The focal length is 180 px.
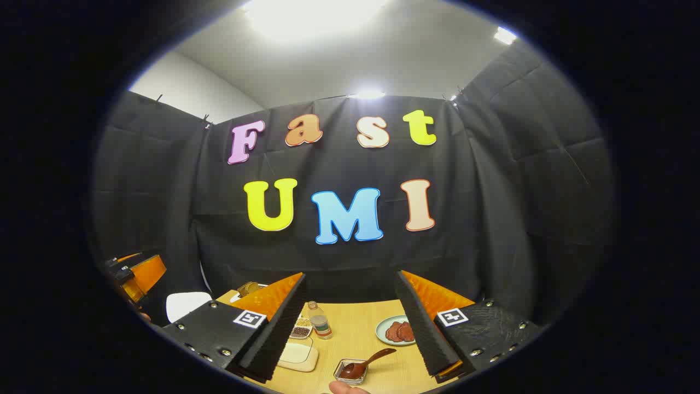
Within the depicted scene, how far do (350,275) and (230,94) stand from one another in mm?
2952

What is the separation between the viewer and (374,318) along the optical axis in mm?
568

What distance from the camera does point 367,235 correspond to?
0.872 meters

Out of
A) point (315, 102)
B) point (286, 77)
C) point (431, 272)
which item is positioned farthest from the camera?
point (286, 77)

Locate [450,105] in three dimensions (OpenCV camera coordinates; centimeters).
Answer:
(72.4, -78.0, 95.0)

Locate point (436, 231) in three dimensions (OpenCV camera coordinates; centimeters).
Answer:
(45.5, 18.7, 85.5)

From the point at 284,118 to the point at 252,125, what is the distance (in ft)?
0.753

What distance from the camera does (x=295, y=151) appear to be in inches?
36.97

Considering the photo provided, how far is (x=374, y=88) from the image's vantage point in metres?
2.126

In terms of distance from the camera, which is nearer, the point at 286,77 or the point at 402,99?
the point at 402,99

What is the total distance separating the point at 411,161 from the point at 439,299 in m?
0.940

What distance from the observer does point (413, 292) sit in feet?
0.334

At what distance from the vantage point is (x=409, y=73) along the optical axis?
171.0cm

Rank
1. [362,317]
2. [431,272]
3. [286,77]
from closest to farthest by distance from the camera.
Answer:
[362,317], [431,272], [286,77]

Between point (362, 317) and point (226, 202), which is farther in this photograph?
point (226, 202)

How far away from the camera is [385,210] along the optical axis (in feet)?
2.911

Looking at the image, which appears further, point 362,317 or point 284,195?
point 284,195

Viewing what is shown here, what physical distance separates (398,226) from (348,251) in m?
0.295

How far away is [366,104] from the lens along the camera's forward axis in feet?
3.300

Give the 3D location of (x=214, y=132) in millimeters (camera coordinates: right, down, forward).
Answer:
(-1020, -573, 915)

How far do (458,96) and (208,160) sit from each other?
6.100ft

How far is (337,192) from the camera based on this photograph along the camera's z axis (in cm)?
90.7

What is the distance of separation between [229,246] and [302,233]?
49.9 centimetres
